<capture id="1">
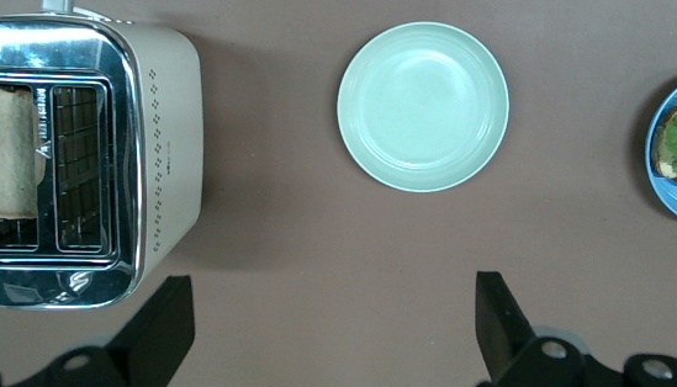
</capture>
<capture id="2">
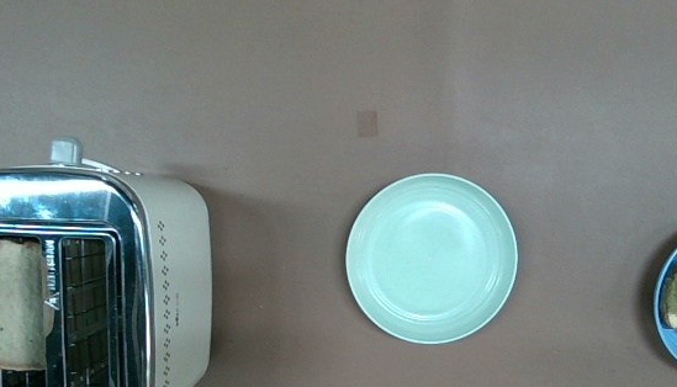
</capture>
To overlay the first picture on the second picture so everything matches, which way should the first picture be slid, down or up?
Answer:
Down
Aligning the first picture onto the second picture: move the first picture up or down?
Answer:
Down
